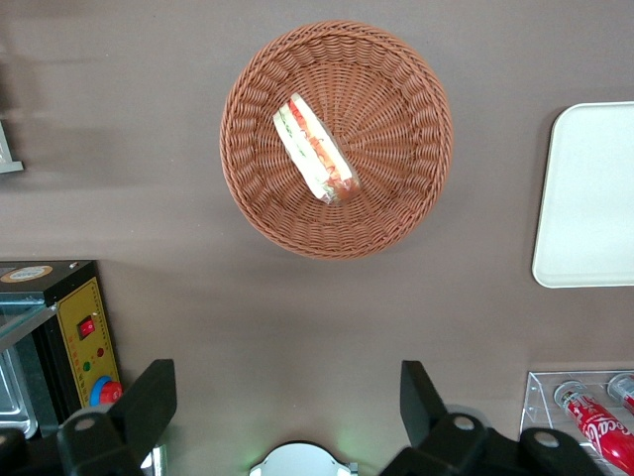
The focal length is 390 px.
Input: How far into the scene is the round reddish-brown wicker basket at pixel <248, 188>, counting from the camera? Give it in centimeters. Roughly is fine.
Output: 52 cm
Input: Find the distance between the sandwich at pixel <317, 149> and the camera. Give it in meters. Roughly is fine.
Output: 0.45 m
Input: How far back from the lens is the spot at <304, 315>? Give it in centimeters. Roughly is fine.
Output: 62 cm
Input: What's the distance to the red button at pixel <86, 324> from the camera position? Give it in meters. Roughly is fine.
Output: 0.55 m
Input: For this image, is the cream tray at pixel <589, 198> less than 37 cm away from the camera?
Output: nope
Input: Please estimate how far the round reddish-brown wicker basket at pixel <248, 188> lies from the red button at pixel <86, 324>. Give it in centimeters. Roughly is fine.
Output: 31 cm
